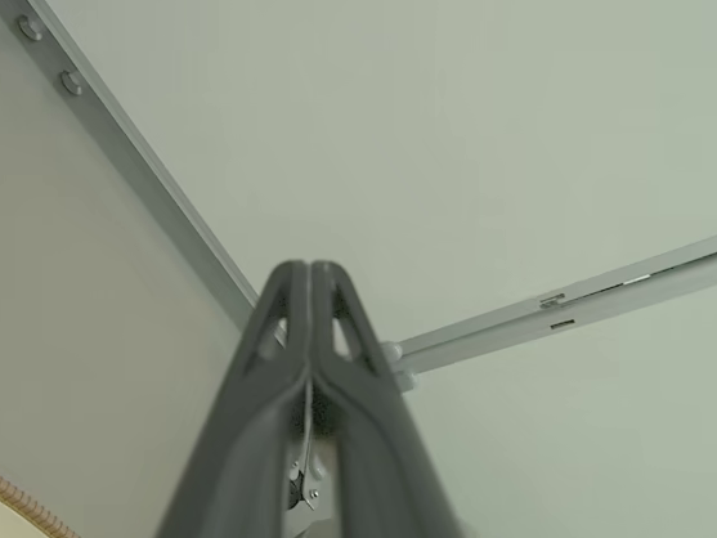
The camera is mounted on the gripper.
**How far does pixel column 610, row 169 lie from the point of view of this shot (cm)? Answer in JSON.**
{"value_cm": 83.7}

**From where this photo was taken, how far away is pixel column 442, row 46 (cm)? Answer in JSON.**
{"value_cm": 75.1}

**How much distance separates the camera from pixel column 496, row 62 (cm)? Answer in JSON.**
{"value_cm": 76.0}

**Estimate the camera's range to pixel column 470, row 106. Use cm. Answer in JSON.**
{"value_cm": 79.2}

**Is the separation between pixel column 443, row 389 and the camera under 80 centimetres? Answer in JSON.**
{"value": false}

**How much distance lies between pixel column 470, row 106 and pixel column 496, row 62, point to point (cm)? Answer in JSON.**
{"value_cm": 6.0}

